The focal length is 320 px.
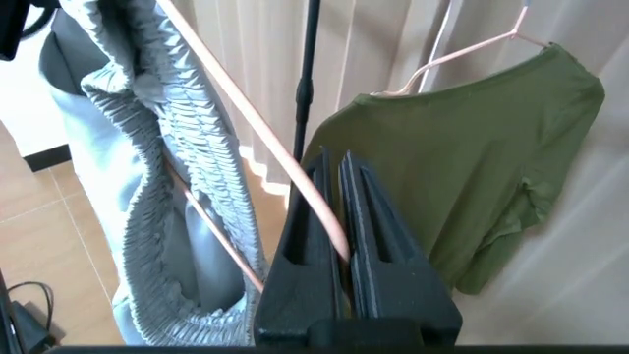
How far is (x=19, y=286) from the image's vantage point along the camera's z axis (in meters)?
1.173

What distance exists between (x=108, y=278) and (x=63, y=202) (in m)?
0.521

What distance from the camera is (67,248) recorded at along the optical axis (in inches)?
50.65

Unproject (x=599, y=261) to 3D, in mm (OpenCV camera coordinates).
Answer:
(564, 162, 621)

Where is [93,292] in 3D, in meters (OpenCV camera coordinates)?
(-0.818, 0.422, 1.167)

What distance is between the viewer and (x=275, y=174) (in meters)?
1.407

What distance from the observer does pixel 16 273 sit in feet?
3.946

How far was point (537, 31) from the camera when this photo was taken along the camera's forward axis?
1.619 feet

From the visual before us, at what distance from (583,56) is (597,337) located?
2.071ft

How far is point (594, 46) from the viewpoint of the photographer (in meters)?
0.459

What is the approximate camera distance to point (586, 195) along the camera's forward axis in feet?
1.884

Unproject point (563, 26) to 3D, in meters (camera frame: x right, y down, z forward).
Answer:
(0.374, -0.229, 0.469)

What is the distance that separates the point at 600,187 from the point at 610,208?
4.7cm

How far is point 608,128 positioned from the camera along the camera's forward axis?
1.639ft

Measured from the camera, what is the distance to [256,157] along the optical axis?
1.419m

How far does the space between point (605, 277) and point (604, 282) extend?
0.046 ft
